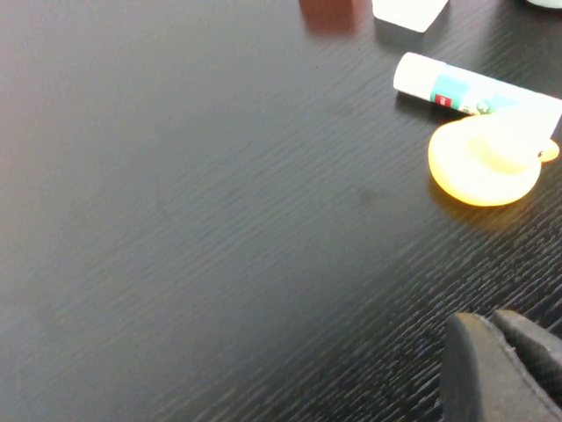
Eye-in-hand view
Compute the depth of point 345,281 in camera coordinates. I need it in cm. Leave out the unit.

24.3

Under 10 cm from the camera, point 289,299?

No

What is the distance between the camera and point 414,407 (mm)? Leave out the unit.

211

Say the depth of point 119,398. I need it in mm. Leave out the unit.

238

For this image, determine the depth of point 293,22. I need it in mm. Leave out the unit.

335

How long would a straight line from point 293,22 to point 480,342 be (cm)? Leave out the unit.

28.0

